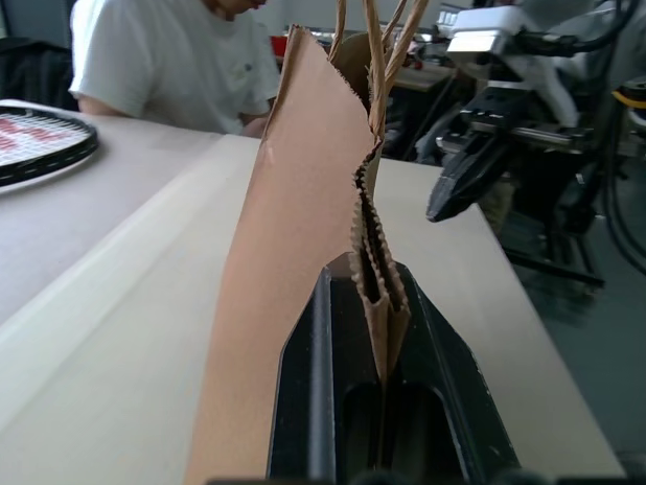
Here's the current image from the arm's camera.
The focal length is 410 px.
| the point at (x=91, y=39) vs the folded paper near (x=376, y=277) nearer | The folded paper near (x=376, y=277) |
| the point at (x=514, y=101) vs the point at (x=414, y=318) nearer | The point at (x=414, y=318) |
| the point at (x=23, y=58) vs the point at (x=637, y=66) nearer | The point at (x=637, y=66) |
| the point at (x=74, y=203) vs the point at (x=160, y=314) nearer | The point at (x=160, y=314) |
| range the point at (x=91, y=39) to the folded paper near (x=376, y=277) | 0.791 metres |
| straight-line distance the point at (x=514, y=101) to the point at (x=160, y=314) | 0.283 metres |
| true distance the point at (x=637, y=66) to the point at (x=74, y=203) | 0.505 metres |
